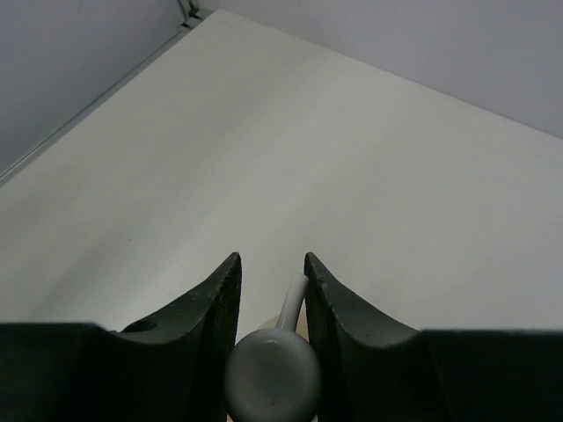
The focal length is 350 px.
1. how far is the point at (305, 121) from the point at (91, 63) in real life
[millimeters] Reply in plain English.
From the point at (91, 63) to the point at (305, 121) it is 435 mm.
2. camera to the point at (467, 149) longer than camera to the point at (91, 63)?
no
3. Checking: how far is the point at (19, 227) from my camera right now, in millimeters? Reply in plain English.
In camera coordinates, the point at (19, 227) has a depth of 476 mm.
4. Estimate depth: the point at (431, 163). [millimeters] Reply in plain English.
The point at (431, 163) appears at a camera distance of 416 mm.
5. Which is at less depth: the point at (305, 121) or the point at (442, 202)? Reply in plain English.
Depth-wise, of the point at (305, 121) and the point at (442, 202), the nearer is the point at (442, 202).
6. Determine the distance from the point at (391, 171) to the point at (431, 163). [millimeters] Reply in plain English.
The real-world distance between the point at (391, 171) and the point at (431, 163) is approximately 49 mm.
7. Judging from the image, how far is the point at (19, 227) from the point at (467, 149), in millimeters? Reply in plain English.
The Euclidean distance from the point at (19, 227) to the point at (467, 149) measures 603 mm.
8. distance from camera to the point at (391, 171), in millimeters? Reply in plain English.
From the viewpoint of this photo, the point at (391, 171) is 420 mm away.
